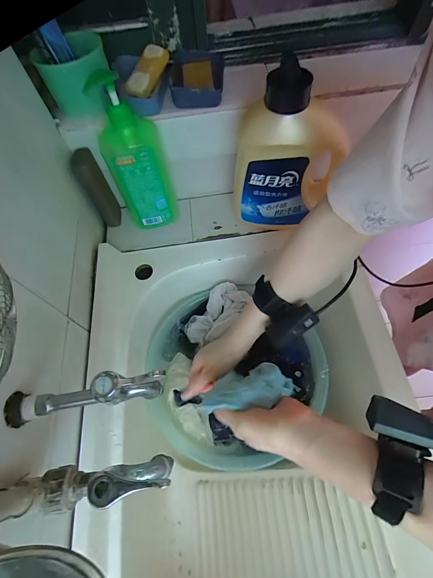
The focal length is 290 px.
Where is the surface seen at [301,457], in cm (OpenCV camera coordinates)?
(8.6, 17.2, 29.3)

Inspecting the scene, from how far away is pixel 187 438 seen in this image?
495mm

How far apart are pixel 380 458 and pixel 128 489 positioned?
0.228 metres

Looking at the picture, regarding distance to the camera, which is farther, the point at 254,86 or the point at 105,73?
the point at 254,86

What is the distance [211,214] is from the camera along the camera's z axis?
595mm

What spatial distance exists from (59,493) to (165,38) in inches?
24.41

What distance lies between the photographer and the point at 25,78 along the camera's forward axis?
1.249ft

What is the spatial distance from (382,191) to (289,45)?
39.8cm

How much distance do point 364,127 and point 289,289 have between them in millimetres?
360

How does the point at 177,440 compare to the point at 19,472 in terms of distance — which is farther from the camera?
the point at 177,440

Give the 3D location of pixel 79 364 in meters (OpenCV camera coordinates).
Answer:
(-0.201, 0.111, 0.424)

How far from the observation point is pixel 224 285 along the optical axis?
584 mm

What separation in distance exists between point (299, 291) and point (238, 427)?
0.194 metres

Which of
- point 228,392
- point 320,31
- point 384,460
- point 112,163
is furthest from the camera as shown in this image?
point 320,31

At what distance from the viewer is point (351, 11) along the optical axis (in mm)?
525

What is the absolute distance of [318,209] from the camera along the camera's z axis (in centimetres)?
34.7

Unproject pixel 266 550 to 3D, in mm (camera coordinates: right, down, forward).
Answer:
(72, 378, 416)

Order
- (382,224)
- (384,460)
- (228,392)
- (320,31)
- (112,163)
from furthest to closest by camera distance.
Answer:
(320,31) → (112,163) → (228,392) → (382,224) → (384,460)

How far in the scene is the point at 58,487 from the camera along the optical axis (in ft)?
0.871

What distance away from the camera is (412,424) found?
0.890 ft

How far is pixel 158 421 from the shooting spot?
0.496m

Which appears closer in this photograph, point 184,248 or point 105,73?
point 105,73

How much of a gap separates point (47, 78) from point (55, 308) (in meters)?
0.332
